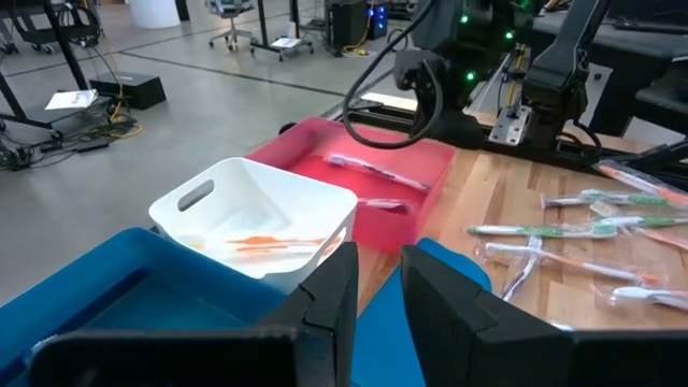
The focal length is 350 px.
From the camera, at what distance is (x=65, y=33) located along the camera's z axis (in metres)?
2.588

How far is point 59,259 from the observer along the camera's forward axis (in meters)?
1.599

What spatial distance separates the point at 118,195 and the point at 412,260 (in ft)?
7.696

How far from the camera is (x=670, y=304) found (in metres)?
0.359

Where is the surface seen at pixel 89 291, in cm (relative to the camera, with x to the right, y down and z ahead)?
(-25.3, 9.4, 33.9)

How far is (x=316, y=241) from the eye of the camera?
0.428 m

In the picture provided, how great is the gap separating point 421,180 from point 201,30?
570.1 cm

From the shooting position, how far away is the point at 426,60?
1.345 feet

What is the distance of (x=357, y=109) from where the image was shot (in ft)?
2.473

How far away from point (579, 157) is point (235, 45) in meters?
4.798

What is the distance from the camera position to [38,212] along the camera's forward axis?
6.197 feet

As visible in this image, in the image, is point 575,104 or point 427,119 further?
point 575,104

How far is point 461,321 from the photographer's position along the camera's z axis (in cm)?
6.2

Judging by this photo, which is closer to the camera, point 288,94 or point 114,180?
point 114,180

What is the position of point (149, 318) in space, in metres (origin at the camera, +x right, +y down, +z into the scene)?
(-0.198, 0.123, 0.347)

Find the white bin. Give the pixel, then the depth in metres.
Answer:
[253, 210], 0.473 metres

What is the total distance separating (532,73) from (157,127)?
2829 millimetres

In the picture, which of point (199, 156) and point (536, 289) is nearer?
point (536, 289)
